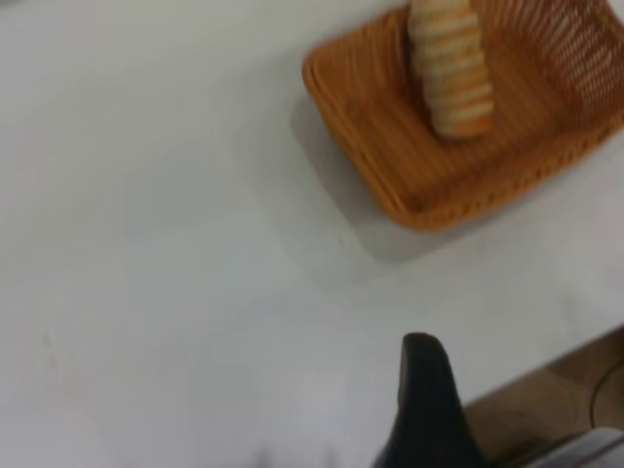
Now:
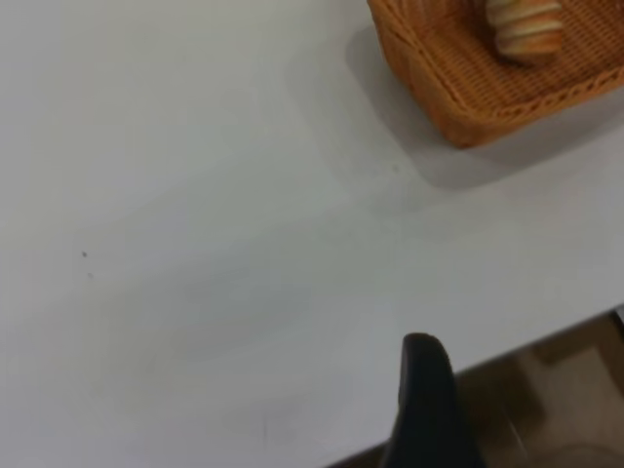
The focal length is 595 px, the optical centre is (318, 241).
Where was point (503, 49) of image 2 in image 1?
[439, 128]
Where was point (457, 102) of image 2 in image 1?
[397, 208]
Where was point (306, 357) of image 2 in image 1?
[263, 439]
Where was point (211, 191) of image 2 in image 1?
[166, 274]
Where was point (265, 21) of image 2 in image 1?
[211, 87]
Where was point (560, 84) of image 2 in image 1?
[492, 163]
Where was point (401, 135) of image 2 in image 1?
[345, 209]
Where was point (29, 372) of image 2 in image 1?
out of view
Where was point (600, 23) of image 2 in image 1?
[528, 93]
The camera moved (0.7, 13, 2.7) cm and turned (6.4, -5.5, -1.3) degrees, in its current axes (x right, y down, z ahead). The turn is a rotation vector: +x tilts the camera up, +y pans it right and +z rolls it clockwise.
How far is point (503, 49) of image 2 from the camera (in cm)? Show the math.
Same point in image 1: (439, 128)
Lens distortion: small
Without the rotation = (439, 128) rotated by (-6.4, 5.5, 1.3) degrees = (499, 197)
Parallax in y = 197 - 49 = 148 px
Pixels from centre = 197 - 241 = -44 px
Depth = (focal length * move down - pixels from centre * move ahead) / parallax = (595 * 13 - (-44) * 2.7) / 148 = (7735 - (-118.8)) / 148 = 7853.8 / 148 = 53.1 cm
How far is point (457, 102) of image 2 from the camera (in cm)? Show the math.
Same point in image 1: (397, 208)
Lens distortion: small
Without the rotation = (397, 208) rotated by (-6.4, 5.5, 1.3) degrees = (456, 277)
Parallax in y = 277 - 102 = 175 px
Pixels from centre = 277 - 241 = 36 px
Depth = (focal length * move down - pixels from centre * move ahead) / parallax = (595 * 13 - 36 * 2.7) / 175 = (7735 - 97.2) / 175 = 7637.8 / 175 = 43.6 cm
